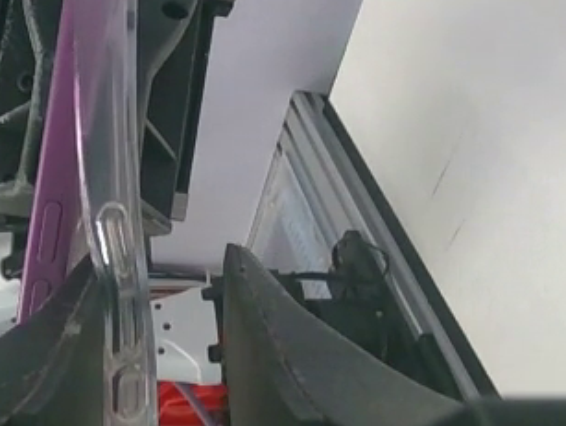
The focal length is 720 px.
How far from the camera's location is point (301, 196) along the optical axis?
0.782 meters

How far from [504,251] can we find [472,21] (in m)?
0.160

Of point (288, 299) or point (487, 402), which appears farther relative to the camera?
point (288, 299)

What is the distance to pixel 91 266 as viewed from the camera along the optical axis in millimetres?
125

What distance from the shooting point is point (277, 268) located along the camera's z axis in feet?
2.807

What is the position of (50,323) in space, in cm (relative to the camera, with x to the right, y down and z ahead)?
(-3.2, 1.5, 9.7)

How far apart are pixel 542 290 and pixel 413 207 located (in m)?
0.150

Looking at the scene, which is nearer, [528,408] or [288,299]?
[528,408]

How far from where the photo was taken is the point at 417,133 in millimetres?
579

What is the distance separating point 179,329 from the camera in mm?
518

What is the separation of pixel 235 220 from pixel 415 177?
39.8 cm

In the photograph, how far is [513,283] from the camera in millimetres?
471

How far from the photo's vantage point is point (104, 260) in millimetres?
128

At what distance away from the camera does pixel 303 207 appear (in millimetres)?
776

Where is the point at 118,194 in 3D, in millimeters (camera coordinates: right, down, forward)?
(-31, -4, 135)

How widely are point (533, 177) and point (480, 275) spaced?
80 mm

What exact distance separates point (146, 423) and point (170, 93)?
0.115 m

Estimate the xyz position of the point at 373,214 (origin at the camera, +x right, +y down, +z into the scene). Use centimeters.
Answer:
(7.6, 0.1, 64.6)

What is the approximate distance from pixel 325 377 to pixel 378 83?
0.574m

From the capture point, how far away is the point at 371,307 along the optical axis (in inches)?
23.78
